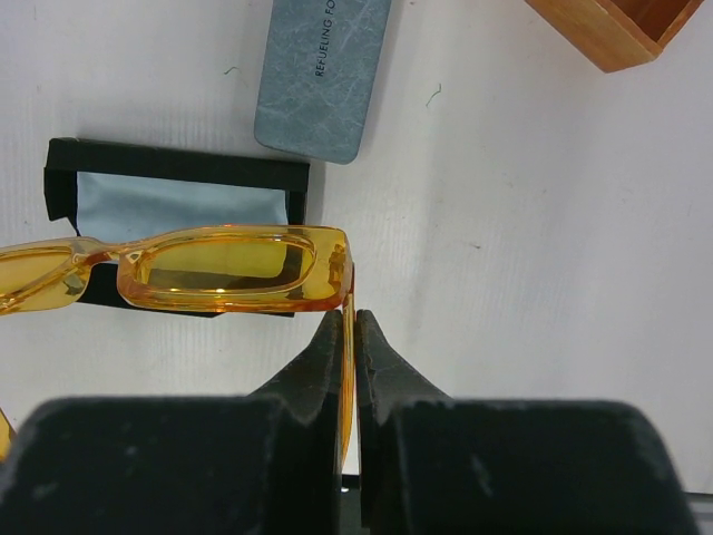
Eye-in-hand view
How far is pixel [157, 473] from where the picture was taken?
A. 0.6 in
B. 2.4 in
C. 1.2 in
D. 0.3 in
C.
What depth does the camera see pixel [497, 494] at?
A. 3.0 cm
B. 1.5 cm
A.
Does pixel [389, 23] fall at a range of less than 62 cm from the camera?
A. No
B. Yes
B.
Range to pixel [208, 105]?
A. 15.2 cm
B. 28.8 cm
B.
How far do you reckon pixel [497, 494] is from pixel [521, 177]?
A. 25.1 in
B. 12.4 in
B.
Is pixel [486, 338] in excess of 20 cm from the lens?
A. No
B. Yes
B.
